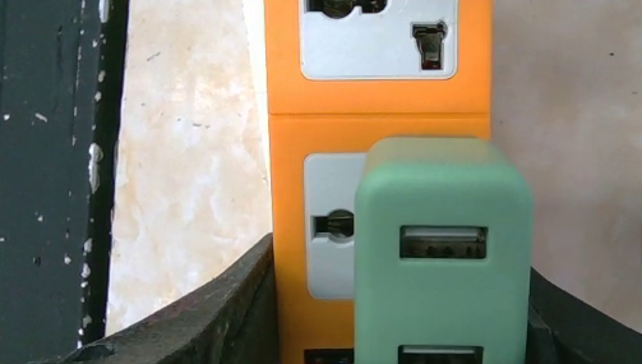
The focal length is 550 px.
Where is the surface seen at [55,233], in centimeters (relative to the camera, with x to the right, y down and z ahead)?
(-10.2, 2.0, 23.1)

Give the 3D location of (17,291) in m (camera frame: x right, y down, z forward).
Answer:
(-0.117, 0.043, 0.234)

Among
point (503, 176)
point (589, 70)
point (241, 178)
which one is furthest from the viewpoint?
point (241, 178)

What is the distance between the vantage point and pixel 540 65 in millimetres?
195

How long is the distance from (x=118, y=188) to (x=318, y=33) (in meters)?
0.140

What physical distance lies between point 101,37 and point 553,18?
0.174 metres

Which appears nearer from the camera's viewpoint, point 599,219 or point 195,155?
point 599,219

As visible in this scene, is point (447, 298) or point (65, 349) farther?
point (65, 349)

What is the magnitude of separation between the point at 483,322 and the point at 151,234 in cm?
17.2

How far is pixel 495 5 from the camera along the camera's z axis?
0.198 metres

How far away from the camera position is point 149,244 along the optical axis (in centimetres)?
22.6

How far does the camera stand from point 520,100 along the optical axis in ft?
0.647

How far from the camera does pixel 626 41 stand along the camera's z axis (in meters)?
0.189

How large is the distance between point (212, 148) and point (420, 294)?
0.155 m

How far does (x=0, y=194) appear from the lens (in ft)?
0.769

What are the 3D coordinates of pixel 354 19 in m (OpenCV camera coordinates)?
(0.007, -0.034, 0.115)

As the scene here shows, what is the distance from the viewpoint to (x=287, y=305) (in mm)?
128

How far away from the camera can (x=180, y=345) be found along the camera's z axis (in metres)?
0.081

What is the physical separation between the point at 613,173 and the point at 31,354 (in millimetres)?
234

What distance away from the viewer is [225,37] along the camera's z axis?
0.219m

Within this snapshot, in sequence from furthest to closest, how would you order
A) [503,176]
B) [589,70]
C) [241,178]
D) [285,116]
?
1. [241,178]
2. [589,70]
3. [285,116]
4. [503,176]

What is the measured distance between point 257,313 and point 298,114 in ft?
0.137

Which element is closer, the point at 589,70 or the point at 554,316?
the point at 554,316
